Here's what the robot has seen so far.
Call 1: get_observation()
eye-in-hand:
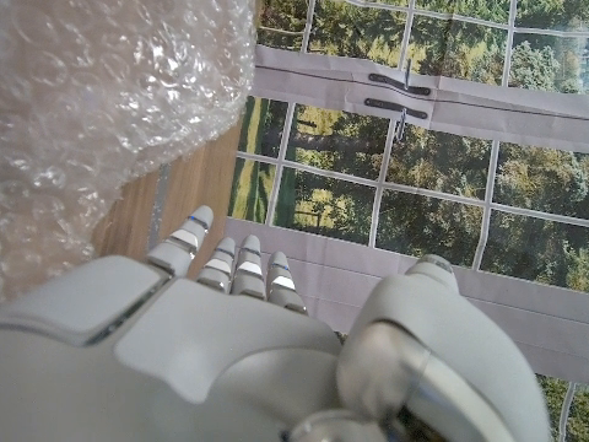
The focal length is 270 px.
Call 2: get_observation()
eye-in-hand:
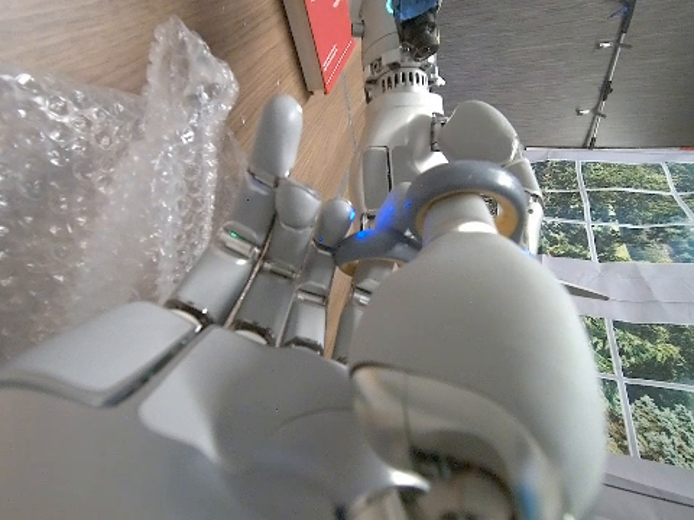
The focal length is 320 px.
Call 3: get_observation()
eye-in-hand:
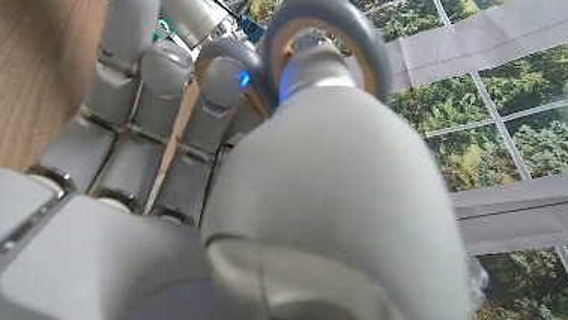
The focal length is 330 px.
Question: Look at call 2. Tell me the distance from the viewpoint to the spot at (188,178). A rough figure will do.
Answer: 18cm

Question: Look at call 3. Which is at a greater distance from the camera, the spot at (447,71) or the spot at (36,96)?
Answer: the spot at (447,71)

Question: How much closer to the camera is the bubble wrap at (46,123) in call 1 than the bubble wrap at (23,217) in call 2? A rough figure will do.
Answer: 7cm

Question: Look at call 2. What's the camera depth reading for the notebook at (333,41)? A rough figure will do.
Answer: 49cm

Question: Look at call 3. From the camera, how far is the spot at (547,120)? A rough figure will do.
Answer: 66cm

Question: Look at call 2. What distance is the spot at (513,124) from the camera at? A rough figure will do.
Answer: 184cm

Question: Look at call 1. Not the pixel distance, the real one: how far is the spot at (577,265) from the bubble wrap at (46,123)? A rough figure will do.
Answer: 72cm

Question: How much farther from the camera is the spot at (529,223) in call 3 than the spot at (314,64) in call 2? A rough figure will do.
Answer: 15cm

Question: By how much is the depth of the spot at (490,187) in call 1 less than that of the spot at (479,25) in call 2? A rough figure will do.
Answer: 111cm

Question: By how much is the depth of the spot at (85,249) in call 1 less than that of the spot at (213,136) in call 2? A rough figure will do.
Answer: 6cm

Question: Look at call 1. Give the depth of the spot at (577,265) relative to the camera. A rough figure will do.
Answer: 48cm

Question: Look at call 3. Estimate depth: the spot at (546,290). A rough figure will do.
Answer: 57cm

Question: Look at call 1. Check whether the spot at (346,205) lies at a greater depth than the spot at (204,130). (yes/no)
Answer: yes

